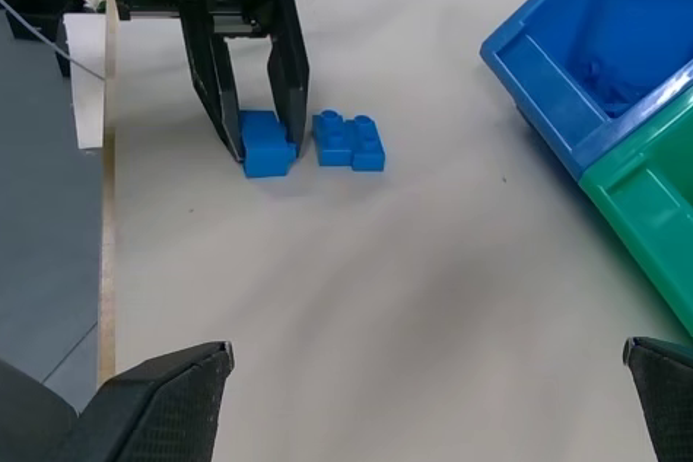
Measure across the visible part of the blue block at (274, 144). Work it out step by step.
True span ≈ 2.2 cm
Edges: (244, 144), (293, 144)
Apparent span = 293 − 244 = 49 px
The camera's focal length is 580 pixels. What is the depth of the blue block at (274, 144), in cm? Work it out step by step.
Distance = focal length × true span / apparent span = 580 × 2.2 / 49 = 26.0 cm
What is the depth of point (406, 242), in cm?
25.2
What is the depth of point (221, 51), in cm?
25.2
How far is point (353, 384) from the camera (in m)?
0.20
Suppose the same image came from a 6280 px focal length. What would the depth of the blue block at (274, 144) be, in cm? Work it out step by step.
Distance = focal length × true span / apparent span = 6280 × 2.2 / 49 = 282.0 cm
